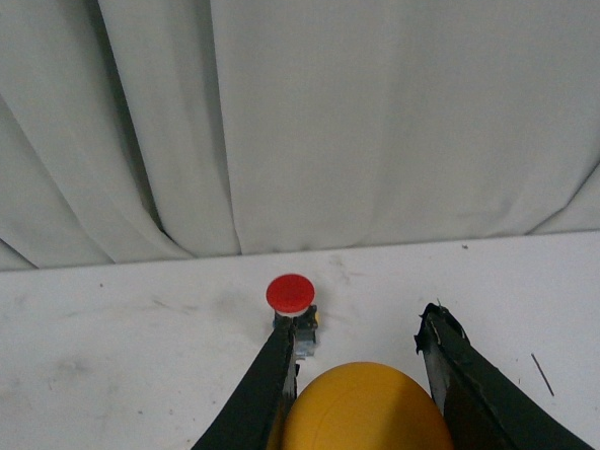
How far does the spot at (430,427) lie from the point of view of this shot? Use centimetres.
approximately 7.6 centimetres
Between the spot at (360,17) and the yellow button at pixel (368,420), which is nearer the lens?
the yellow button at pixel (368,420)
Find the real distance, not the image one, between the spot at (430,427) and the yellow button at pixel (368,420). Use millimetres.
approximately 12 millimetres
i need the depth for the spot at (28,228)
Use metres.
approximately 0.388 metres
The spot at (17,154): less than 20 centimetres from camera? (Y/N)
N
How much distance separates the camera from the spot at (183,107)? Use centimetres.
approximately 29.8 centimetres
